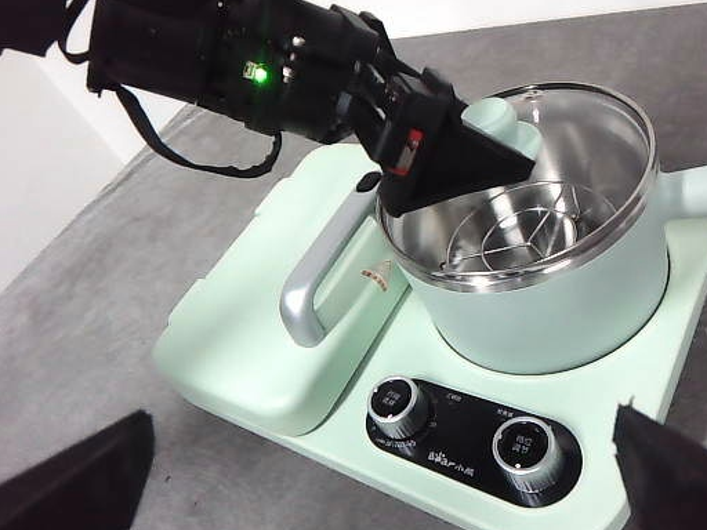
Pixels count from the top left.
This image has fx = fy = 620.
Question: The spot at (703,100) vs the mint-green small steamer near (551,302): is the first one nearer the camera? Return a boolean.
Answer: False

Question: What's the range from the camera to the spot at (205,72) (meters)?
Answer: Approximately 0.29 m

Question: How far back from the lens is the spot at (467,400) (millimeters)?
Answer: Approximately 368 mm

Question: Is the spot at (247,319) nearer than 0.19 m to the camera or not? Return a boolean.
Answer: False

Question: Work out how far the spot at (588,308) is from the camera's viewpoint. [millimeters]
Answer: Approximately 323 mm

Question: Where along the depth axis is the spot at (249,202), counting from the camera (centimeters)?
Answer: Approximately 75 cm

